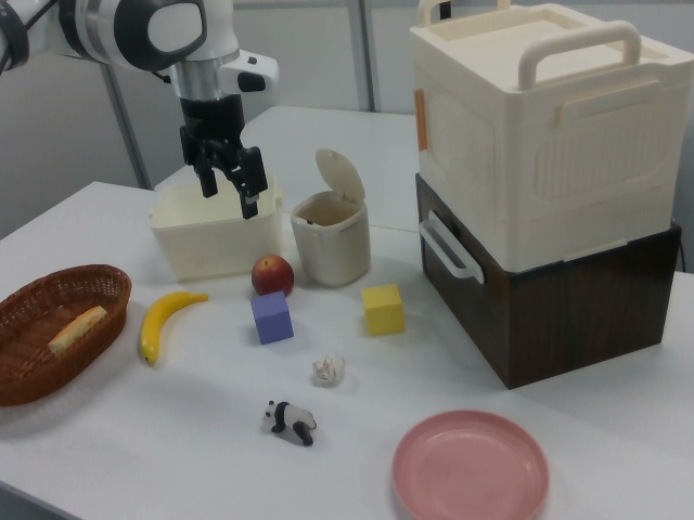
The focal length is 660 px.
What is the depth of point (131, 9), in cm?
65.2
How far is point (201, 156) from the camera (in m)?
0.877
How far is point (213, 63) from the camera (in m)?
0.762
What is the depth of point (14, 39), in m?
0.674
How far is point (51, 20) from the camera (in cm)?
70.2
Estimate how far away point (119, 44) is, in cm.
66.4
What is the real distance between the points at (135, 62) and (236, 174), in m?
0.209
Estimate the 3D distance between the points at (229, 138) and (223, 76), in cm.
8.2
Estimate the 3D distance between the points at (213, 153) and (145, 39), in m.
0.202
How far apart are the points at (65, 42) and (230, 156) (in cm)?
22.4
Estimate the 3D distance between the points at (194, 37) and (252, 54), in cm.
11.6
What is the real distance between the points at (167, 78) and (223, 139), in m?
0.099
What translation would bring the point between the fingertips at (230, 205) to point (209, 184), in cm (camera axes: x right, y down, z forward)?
-3.2, -3.0, 1.6
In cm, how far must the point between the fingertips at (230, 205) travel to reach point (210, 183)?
4.7
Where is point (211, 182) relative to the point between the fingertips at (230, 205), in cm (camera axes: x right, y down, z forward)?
-2.9, -3.4, 1.7
